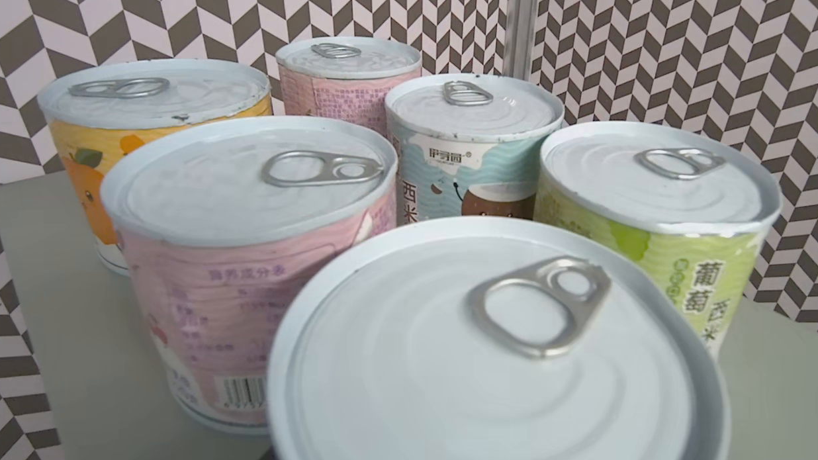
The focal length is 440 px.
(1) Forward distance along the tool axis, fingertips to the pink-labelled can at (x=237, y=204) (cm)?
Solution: 3.8 cm
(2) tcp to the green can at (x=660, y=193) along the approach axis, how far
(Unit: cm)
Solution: 6.1 cm
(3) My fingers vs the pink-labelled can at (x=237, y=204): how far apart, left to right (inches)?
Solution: 2.3 in left
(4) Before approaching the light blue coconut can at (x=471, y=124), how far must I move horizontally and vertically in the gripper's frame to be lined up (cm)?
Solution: 0.2 cm right; 3.3 cm up
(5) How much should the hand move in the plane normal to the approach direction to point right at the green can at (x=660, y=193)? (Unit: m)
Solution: 0.059 m right; 0.027 m up
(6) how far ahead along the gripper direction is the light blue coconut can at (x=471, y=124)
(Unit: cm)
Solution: 10.6 cm
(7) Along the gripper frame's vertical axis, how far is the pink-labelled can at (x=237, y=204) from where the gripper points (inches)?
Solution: 1.4 in up
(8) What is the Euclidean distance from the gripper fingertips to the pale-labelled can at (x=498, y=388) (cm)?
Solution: 2.9 cm
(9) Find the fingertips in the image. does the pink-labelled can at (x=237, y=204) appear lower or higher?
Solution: higher
